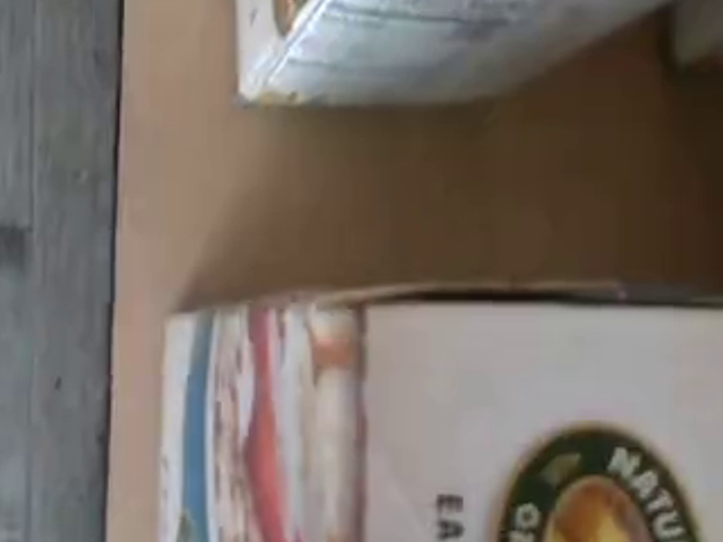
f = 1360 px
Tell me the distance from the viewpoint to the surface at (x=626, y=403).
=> 0.136m
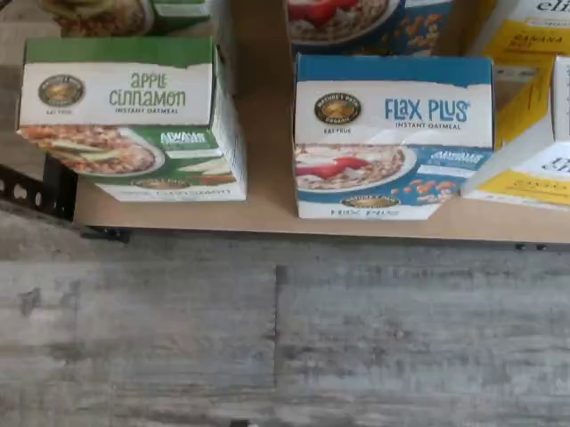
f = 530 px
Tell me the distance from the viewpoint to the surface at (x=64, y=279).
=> 0.616m
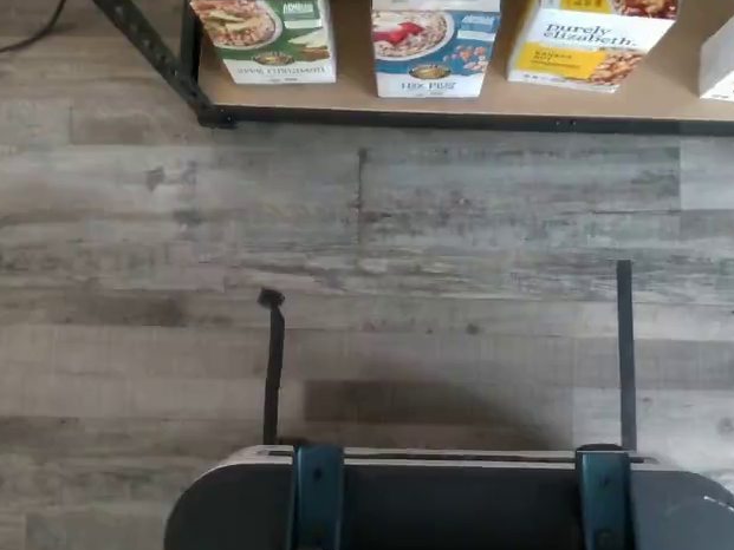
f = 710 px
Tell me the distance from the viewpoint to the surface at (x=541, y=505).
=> 0.601m
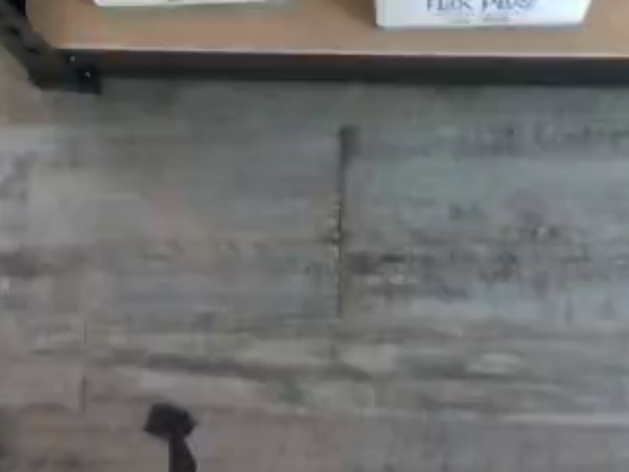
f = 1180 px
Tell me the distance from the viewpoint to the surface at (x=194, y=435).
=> 0.807m
